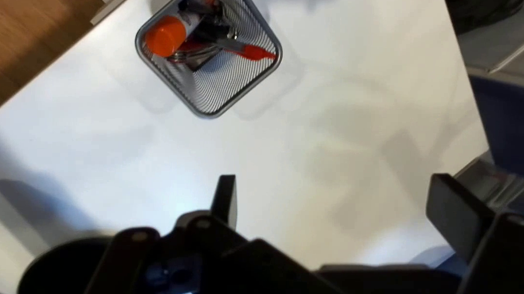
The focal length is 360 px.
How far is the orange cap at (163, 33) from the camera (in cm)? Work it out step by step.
True span ≈ 2.5 cm
Edge pixels: (155, 25), (177, 48)
Span in the image = √((177 − 155)² + (48 − 25)²) = 32 px
Distance = focal length × true span ÷ span in the image = 360 × 2.5 ÷ 32 = 28.1 cm
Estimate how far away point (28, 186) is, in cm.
41.3
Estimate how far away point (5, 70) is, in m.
1.018
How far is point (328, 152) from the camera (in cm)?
52.1
